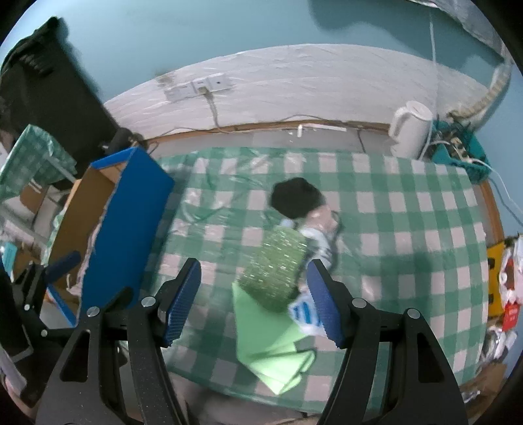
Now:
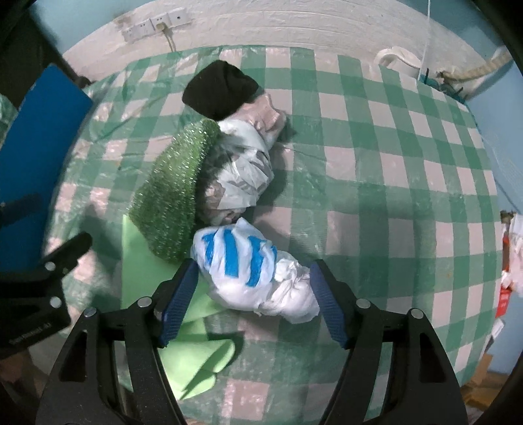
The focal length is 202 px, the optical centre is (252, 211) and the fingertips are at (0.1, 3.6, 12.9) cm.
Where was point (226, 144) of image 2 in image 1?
[310, 247]
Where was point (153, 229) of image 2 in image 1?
[262, 293]
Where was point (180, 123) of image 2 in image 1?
[266, 218]
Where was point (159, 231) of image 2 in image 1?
[268, 294]
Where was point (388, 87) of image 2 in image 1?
[403, 176]
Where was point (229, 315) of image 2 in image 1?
[309, 339]
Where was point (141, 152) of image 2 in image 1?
[238, 238]
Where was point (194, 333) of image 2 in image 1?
[288, 350]
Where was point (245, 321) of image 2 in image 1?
[318, 341]
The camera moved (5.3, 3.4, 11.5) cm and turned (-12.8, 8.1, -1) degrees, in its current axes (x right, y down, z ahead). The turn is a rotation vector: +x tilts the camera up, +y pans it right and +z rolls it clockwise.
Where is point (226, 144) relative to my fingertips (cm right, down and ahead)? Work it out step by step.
Match in image 1: (310, 247)
Lens distortion: small
Without the rotation = (310, 247) rotated by (12.8, -8.1, 1) degrees = (279, 202)
Shift in y = 202 - 144 = 58 px
Pixels from centre = 202 - 211 = -9 px
Depth = (focal length * move down - pixels from centre * move ahead) / shift = (202 * 3.4 - (-9) * 11.5) / 58 = (686.8 - (-103.5)) / 58 = 790.3 / 58 = 13.6 cm
Right of the camera ≈ -1.8 cm
Down from the camera ≈ -4.7 cm
From the fingertips = (right, down, depth) - fingertips = (-1.8, -4.7, 13.6) - (0.1, 3.6, 12.9) = (-1.9, -8.3, 0.7) cm
If I closed now, would that point be between the fingertips? no
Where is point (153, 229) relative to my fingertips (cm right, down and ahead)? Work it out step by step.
Match in image 1: (262, 293)
Lens distortion: too large to triangulate
Estimated depth ≈ 14.2 cm
Right of the camera ≈ -7.7 cm
Down from the camera ≈ 1.4 cm
From the fingertips = (right, down, depth) - fingertips = (-7.7, 1.4, 14.2) - (0.1, 3.6, 12.9) = (-7.8, -2.2, 1.3) cm
If I closed now, would that point be between the fingertips? no
